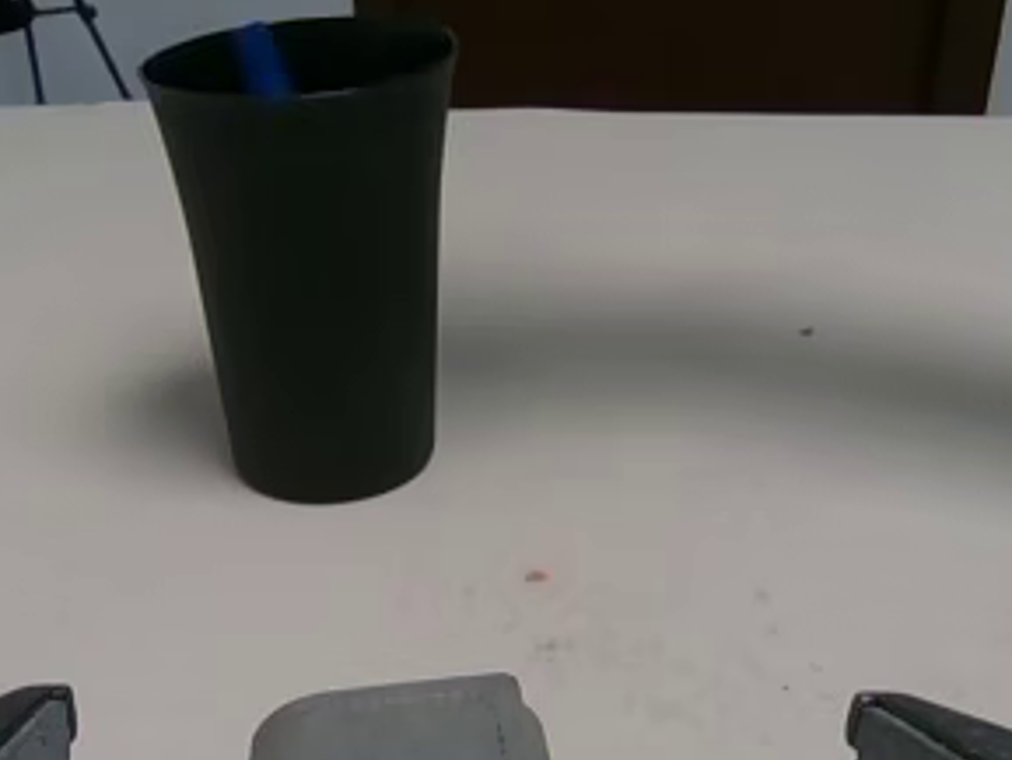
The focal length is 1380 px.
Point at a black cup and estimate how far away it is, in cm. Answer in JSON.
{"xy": [309, 250], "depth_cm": 33.5}
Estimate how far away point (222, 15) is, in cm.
227.5
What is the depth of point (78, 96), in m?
2.416
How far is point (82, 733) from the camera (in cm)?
30.9
